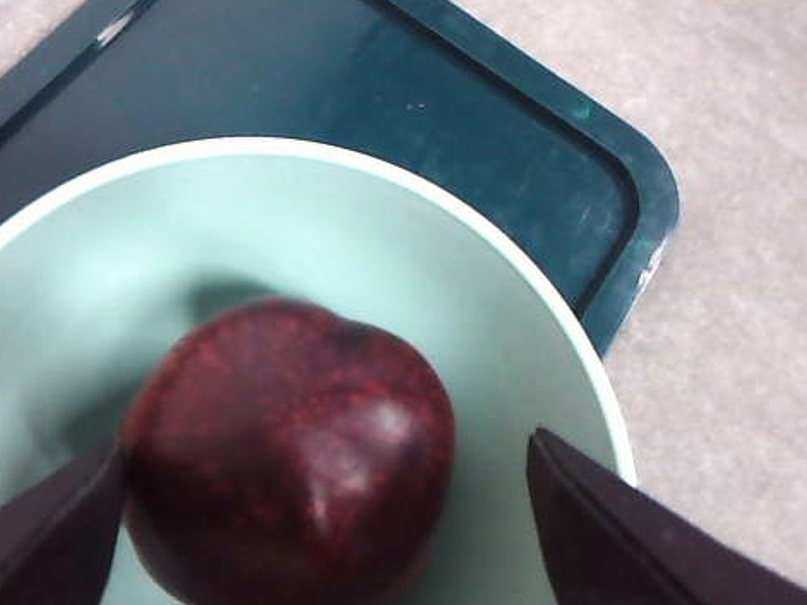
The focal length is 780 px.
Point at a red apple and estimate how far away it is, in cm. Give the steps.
Position in the image: (288, 437)
Endpoints: (125, 418), (435, 521)
Apparent span = sqrt((435 - 125)^2 + (521 - 418)^2) = 327 px
Physical span: about 5.4 cm
Distance from the camera = focal length * physical span / apparent span = 780 * 5.4 / 327 = 12.9 cm
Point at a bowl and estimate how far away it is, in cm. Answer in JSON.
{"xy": [21, 360], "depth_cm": 14.3}
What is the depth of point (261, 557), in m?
0.116
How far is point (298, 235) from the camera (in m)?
0.159
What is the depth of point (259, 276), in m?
0.168
